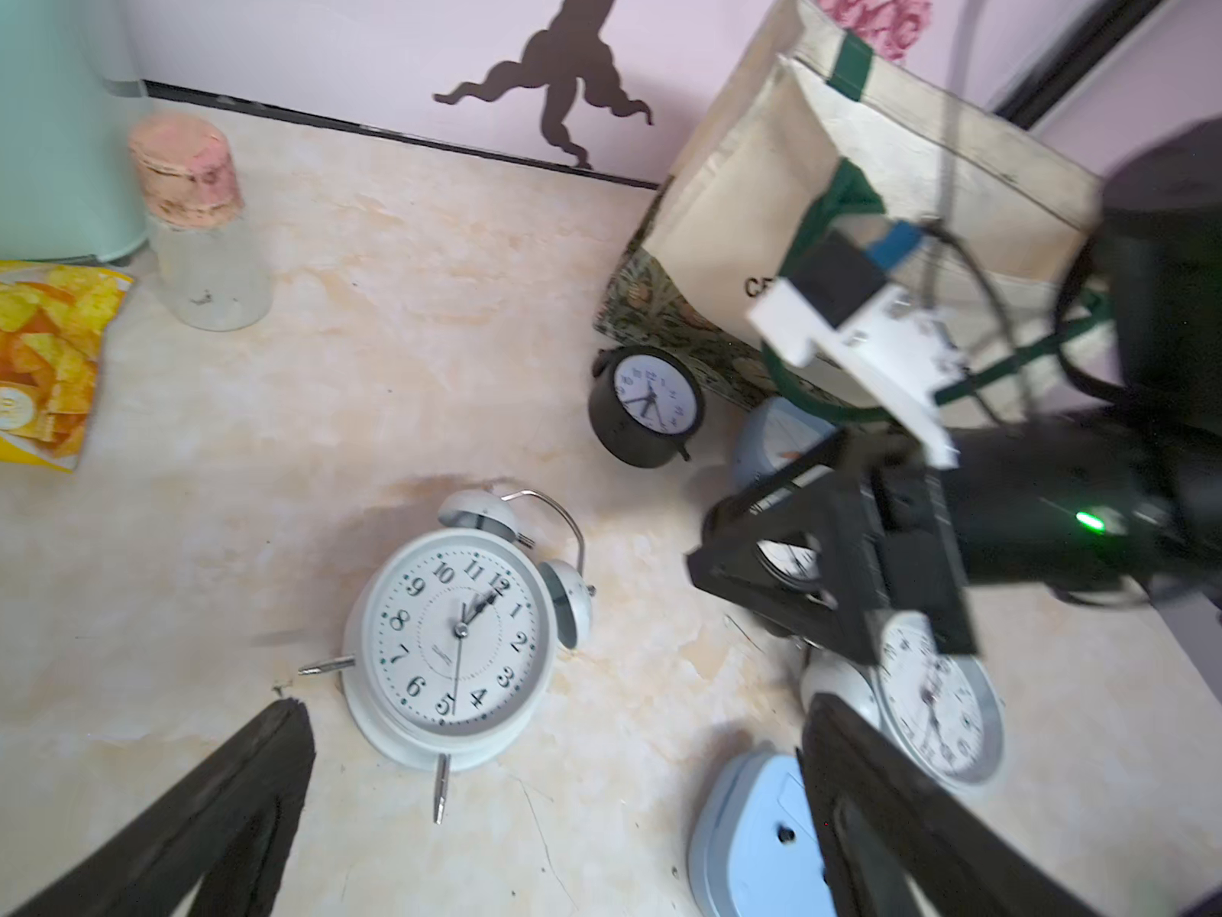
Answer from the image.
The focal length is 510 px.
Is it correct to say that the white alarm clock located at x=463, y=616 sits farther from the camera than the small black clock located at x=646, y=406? No.
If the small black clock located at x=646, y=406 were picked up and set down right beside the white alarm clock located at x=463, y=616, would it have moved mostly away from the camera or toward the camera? Toward the camera.
